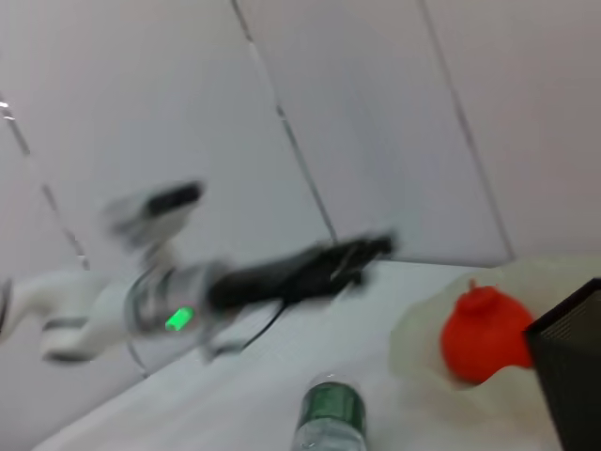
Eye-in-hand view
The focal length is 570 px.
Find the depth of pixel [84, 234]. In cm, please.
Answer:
86.8 cm
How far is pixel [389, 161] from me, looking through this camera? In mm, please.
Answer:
820 mm
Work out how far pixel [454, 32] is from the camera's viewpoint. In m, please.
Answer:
0.628 m
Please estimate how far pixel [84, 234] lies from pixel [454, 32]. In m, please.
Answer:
0.597 m
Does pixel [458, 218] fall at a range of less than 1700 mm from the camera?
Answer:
yes
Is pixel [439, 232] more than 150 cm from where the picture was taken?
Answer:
no
